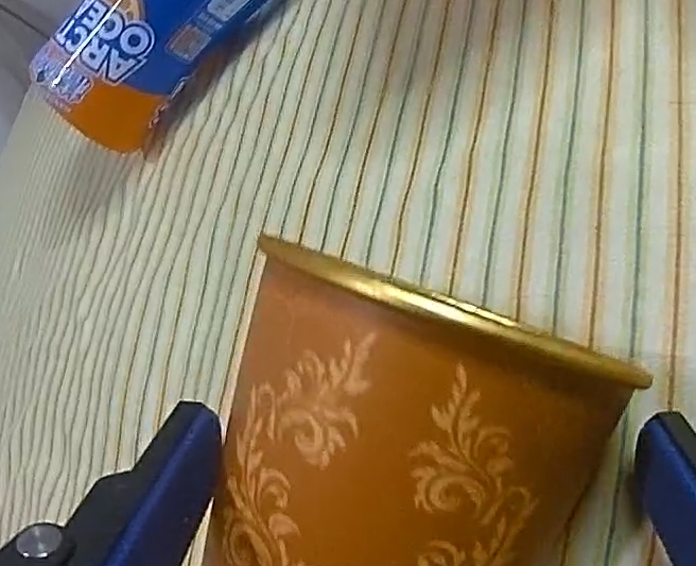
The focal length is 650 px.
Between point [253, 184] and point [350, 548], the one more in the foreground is point [350, 548].
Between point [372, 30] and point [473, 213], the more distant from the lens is point [372, 30].
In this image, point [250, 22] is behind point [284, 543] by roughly 175 millimeters.
